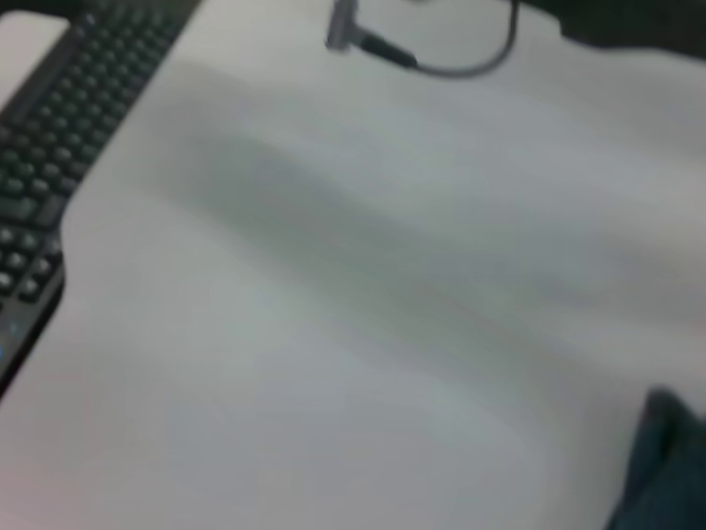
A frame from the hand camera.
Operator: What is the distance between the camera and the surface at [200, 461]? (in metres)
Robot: 0.313
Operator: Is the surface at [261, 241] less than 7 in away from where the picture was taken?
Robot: nope
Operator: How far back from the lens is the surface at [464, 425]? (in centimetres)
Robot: 32.5
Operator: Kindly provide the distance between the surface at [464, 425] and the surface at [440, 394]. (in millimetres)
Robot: 16
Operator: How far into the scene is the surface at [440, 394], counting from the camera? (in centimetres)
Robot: 33.3
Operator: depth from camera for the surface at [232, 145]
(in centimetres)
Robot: 41.9
